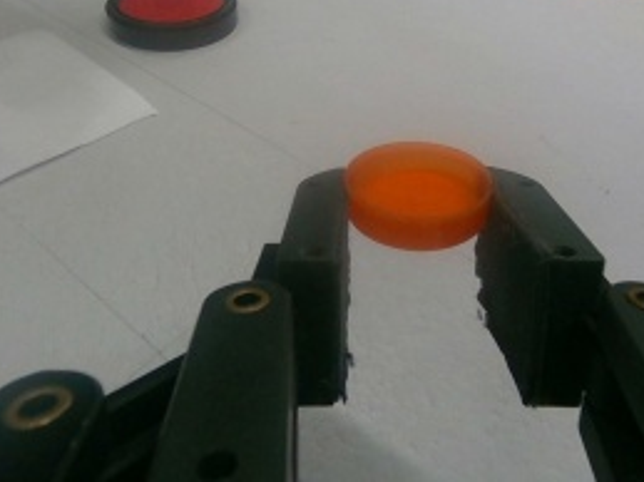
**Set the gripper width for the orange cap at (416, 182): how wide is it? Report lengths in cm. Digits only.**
2.5

